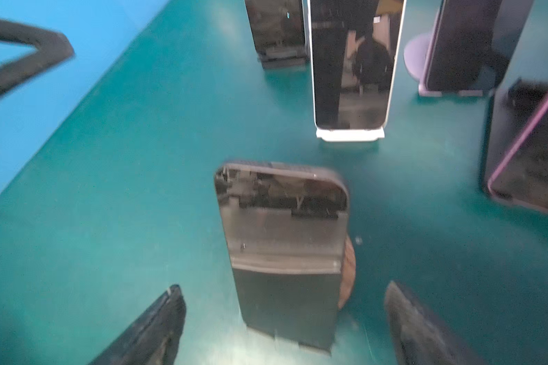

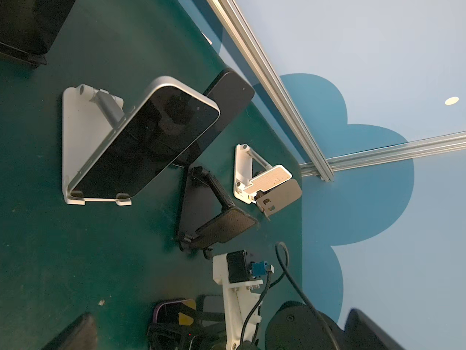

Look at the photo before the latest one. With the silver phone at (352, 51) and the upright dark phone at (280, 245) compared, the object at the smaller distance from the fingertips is the upright dark phone.
